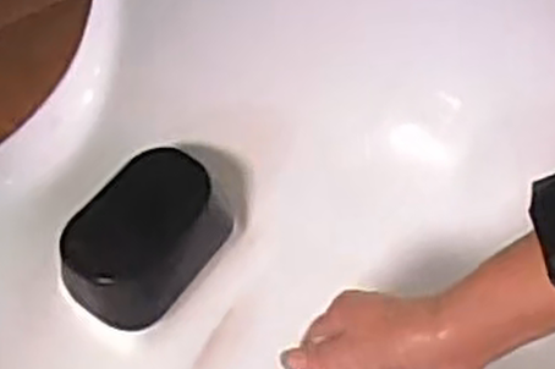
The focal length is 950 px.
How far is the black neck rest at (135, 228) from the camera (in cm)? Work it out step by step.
Edges: (79, 306), (211, 174)
True span ~ 13.3 cm
Span in pixels = sqrt((211 - 79)**2 + (306 - 174)**2) = 187 px
Distance = focal length * true span / span in pixels = 950 * 13.3 / 187 = 67.6 cm
